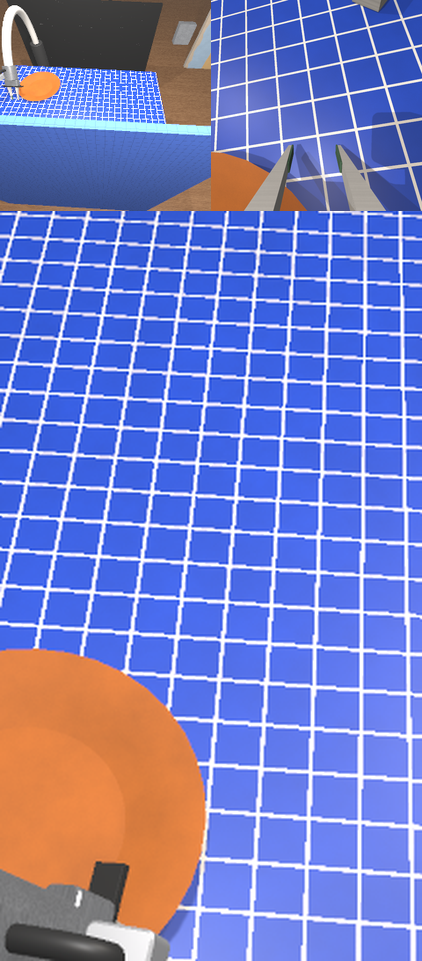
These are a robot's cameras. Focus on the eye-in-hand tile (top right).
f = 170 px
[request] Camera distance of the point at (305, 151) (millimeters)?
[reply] 147
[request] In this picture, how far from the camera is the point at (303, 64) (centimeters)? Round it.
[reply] 17
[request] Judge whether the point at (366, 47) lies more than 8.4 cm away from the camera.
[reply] Yes.
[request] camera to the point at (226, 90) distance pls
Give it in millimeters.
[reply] 178
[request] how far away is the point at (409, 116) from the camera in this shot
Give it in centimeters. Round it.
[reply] 14
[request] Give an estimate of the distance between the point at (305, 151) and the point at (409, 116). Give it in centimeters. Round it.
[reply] 9
